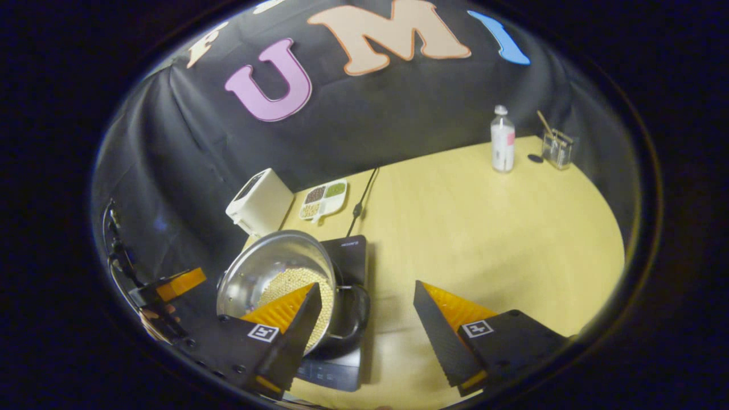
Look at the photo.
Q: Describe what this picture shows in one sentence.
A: A fisheye view shows a gripper with two black and orange fingers over a light wooden table holding a metal pot, a white appliance, a divided tray and a plastic bottle, with a dark cloth and large letters behind.
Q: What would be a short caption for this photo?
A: Robot gripper at a cooking table
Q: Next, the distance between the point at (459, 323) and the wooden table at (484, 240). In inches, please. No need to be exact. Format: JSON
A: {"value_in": 9}
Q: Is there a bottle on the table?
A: Yes, there is.
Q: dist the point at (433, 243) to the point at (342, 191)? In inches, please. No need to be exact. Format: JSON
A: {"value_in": 11}
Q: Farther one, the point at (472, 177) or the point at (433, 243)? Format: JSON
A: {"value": "point at (472, 177)"}
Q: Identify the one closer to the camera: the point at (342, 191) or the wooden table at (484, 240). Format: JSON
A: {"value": "wooden table at (484, 240)"}
